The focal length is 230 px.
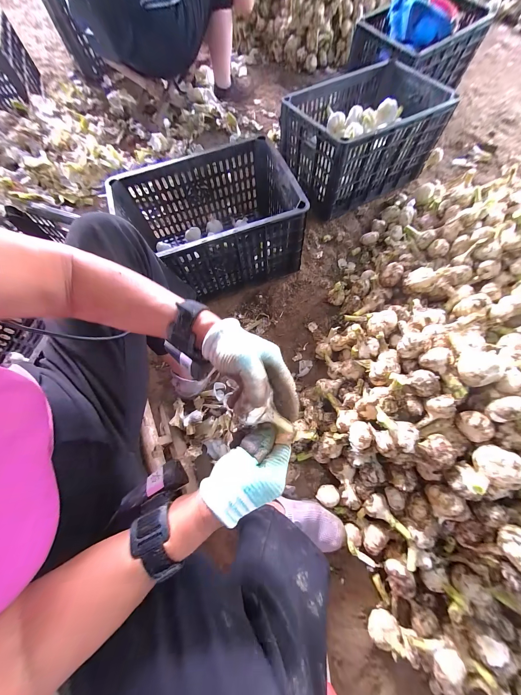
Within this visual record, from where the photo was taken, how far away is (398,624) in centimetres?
47.5

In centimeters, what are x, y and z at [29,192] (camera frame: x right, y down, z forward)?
(-80.5, -53.9, 81.6)

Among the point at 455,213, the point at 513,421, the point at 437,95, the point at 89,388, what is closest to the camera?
the point at 89,388

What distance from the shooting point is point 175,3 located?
0.701 metres

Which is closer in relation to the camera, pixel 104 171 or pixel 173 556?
pixel 173 556

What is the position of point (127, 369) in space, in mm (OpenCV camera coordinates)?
(-227, 38, 399)

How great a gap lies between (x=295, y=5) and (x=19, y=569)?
1.801 m

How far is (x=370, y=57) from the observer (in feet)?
2.824

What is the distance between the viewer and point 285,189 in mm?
610

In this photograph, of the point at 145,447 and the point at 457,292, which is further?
the point at 457,292

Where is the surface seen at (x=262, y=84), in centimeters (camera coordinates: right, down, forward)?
(0.8, -119.1, 106.6)

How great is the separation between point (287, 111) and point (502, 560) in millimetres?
1129

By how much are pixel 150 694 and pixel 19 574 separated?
147 mm

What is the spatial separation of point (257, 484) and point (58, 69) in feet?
6.395

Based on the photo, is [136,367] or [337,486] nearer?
[136,367]

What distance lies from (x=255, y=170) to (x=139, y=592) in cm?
88.5

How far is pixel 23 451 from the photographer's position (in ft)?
0.692

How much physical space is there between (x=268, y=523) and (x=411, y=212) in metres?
0.910

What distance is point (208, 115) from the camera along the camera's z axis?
3.170 ft

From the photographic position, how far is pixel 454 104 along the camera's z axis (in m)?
0.666

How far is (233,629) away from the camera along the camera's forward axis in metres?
0.234

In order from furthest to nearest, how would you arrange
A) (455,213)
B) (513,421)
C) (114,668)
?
(455,213), (513,421), (114,668)

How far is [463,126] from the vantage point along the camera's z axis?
98.0cm
